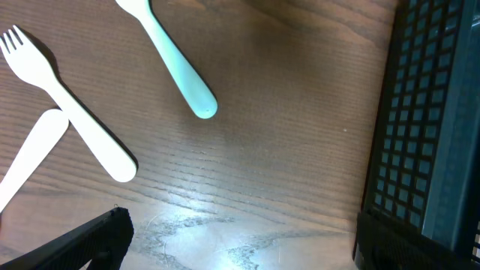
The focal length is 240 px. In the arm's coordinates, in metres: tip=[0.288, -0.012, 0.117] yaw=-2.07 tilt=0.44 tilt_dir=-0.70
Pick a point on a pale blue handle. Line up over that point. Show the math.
Pale blue handle: pixel (197, 94)
Where the gripper would land: (227, 168)
Error right in the picture ≈ -0.027 m
Error up in the picture ≈ 0.066 m
Picture right, in the arm's axes = (cos(yaw), sin(yaw)) = (cos(-2.07), sin(-2.07)) = (-0.479, -0.878)
Picture up, in the arm's axes = (-sin(yaw), cos(yaw)) = (0.878, -0.479)
Move = error right × picture right + error up × picture up = -0.027 × (-0.479, -0.878) + 0.066 × (0.878, -0.479) = (0.071, -0.008) m
Target = tip + move = (0.288, -0.012) + (0.071, -0.008) = (0.359, -0.020) m
Length of the move = √(0.071² + (-0.008)²) = 0.071 m
Lined up to begin with (within 0.02 m)? 0.071 ≥ 0.02, so no
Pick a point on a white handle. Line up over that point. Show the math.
White handle: pixel (50, 127)
Where the gripper would land: (227, 168)
Error right in the picture ≈ -0.153 m
Error up in the picture ≈ 0.035 m
Picture right, in the arm's axes = (cos(yaw), sin(yaw)) = (cos(-2.07), sin(-2.07)) = (-0.479, -0.878)
Picture up, in the arm's axes = (-sin(yaw), cos(yaw)) = (0.878, -0.479)
Move = error right × picture right + error up × picture up = -0.153 × (-0.479, -0.878) + 0.035 × (0.878, -0.479) = (0.104, 0.118) m
Target = tip + move = (0.288, -0.012) + (0.104, 0.118) = (0.392, 0.106) m
Length of the move = √(0.104² + 0.118²) = 0.157 m
Lined up to begin with (within 0.02 m)? 0.157 ≥ 0.02, so no
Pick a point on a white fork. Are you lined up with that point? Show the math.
White fork: pixel (28, 64)
Where the gripper would land: (227, 168)
Error right in the picture ≈ -0.166 m
Error up in the picture ≈ 0.087 m
Picture right, in the arm's axes = (cos(yaw), sin(yaw)) = (cos(-2.07), sin(-2.07)) = (-0.479, -0.878)
Picture up, in the arm's axes = (-sin(yaw), cos(yaw)) = (0.878, -0.479)
Move = error right × picture right + error up × picture up = -0.166 × (-0.479, -0.878) + 0.087 × (0.878, -0.479) = (0.156, 0.104) m
Target = tip + move = (0.288, -0.012) + (0.156, 0.104) = (0.444, 0.092) m
Length of the move = √(0.156² + 0.104²) = 0.187 m
Lined up (within 0.02 m)? 0.187 ≥ 0.02, so no
